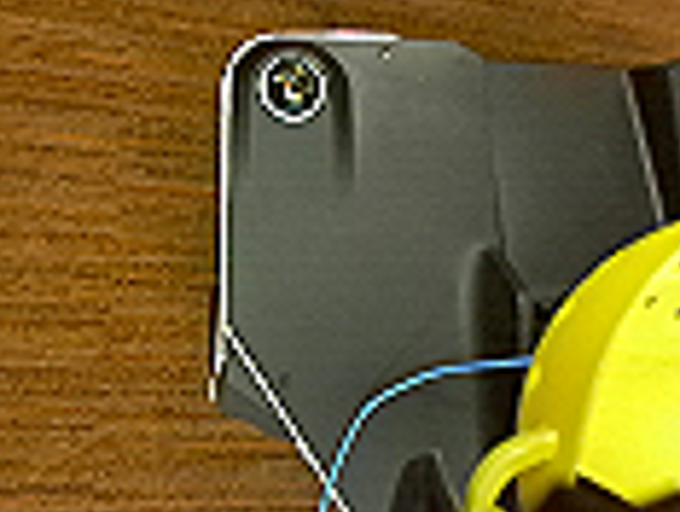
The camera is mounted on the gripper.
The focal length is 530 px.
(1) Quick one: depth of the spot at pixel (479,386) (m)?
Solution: 0.425 m
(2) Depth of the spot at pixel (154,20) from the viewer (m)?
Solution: 0.558 m
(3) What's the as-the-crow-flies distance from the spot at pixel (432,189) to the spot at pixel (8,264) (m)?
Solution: 0.495 m
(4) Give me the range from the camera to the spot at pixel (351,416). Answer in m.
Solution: 0.417 m
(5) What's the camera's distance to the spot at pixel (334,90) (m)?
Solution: 0.456 m
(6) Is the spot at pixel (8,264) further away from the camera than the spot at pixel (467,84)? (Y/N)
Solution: Y
